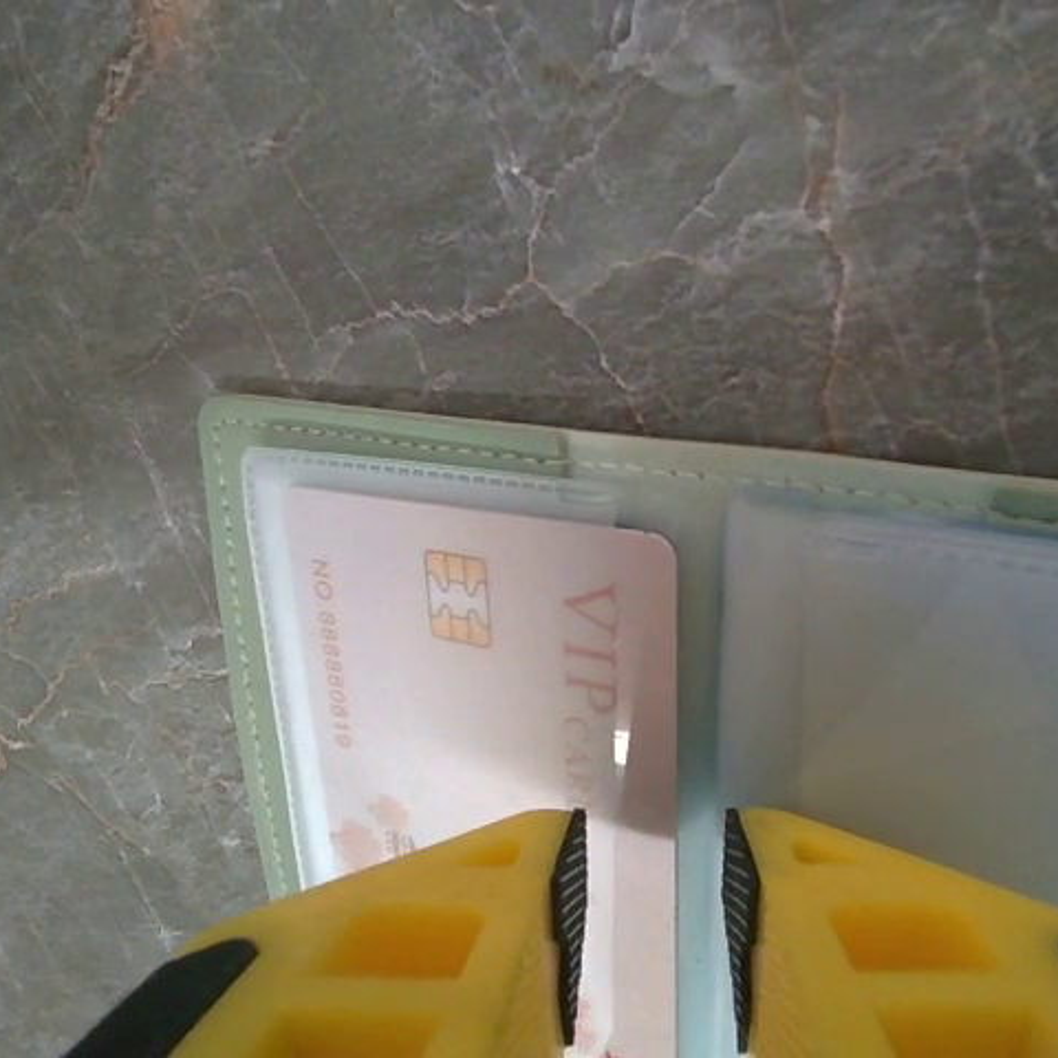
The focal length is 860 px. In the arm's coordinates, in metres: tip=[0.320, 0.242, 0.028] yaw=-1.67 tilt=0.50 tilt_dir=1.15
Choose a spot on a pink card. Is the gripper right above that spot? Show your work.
Pink card: at (446, 662)
Where the gripper would land: (679, 816)
Error right in the image: about -0.031 m
Error up in the image: about 0.013 m
Image right, in the arm's axes = (cos(yaw), sin(yaw)) = (cos(-1.67), sin(-1.67)) = (-0.099, -0.995)
Image up, in the arm's axes = (-sin(yaw), cos(yaw)) = (0.995, -0.099)
Move = error right * image right + error up * image up = -0.031 * (-0.099, -0.995) + 0.013 * (0.995, -0.099) = (0.016, 0.030) m
Target = tip + move = (0.320, 0.242) + (0.016, 0.030) = (0.336, 0.272) m
Length of the move = sqrt(0.016^2 + 0.030^2) = 0.034 m
Lined up (within 0.02 m)? 0.034 >= 0.02, so no
